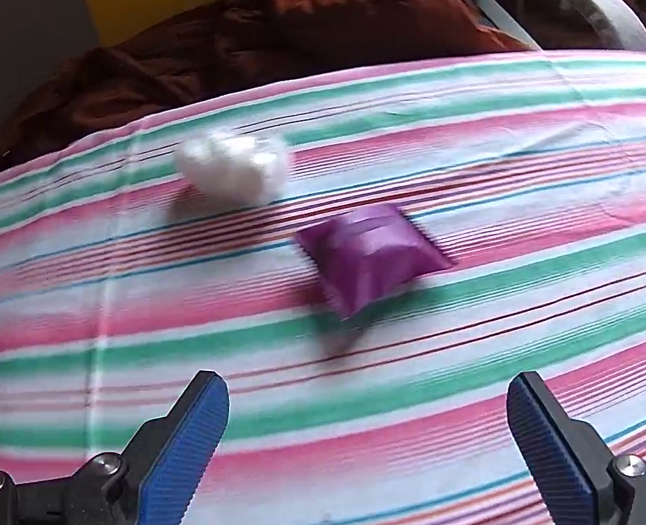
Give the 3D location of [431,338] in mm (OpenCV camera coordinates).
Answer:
(52, 37, 204)

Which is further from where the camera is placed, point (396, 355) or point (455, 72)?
point (455, 72)

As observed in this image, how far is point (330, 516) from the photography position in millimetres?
165

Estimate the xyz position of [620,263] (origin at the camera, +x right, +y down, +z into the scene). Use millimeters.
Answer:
(168, 1, 205)

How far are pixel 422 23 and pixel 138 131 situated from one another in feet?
0.834

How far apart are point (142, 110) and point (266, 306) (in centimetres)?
41.3

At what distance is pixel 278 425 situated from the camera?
19.1cm

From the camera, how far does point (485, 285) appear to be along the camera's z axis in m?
0.213

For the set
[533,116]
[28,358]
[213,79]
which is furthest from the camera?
[213,79]

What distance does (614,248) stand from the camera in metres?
0.211

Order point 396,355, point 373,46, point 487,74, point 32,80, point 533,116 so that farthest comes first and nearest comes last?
point 32,80, point 373,46, point 487,74, point 533,116, point 396,355

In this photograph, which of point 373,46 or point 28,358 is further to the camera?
point 373,46

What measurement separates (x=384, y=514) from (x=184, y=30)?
71.3 cm

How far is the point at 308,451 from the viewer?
18.2cm

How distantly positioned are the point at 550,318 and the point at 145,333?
0.215 m

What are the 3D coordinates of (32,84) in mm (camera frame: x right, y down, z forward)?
(-642, -377, 733)

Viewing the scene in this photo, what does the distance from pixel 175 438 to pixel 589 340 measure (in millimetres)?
195

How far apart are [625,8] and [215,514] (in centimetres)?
64.7

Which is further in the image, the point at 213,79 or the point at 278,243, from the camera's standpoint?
the point at 213,79

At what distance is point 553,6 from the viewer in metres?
1.018

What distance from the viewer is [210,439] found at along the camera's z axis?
0.101 metres

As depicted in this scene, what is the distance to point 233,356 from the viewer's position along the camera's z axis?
0.213 meters

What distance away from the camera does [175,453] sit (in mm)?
83
